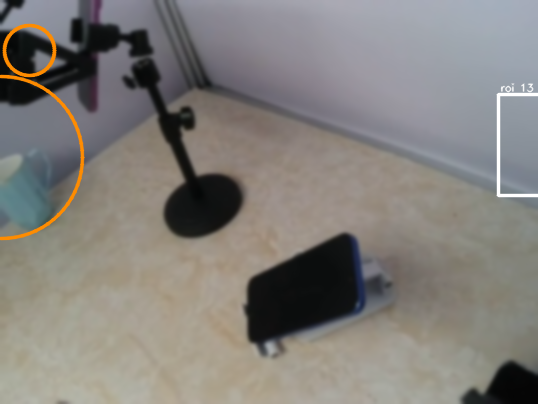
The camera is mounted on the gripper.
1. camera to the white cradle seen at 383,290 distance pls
16.2 inches.
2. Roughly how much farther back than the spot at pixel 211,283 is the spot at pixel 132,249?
3.0 inches.
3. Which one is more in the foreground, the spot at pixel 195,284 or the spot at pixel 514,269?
The spot at pixel 514,269.
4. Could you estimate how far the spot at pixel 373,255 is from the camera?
18.3 inches.
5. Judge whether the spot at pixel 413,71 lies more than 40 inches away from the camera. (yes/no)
No.
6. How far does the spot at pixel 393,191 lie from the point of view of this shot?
20.6 inches.
